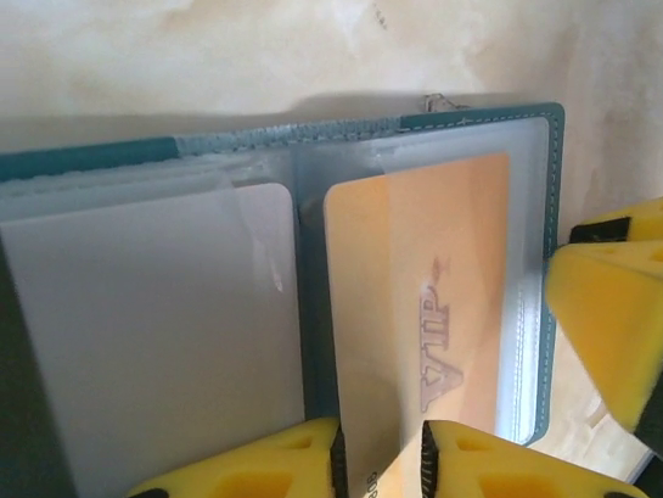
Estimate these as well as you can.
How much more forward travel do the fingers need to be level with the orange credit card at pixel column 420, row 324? 11mm.
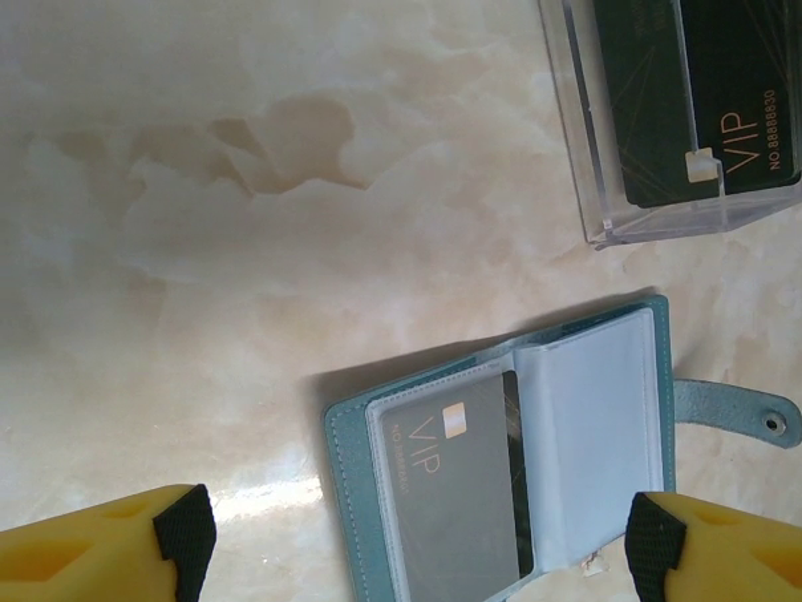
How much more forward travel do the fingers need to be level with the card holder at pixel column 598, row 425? 100mm.
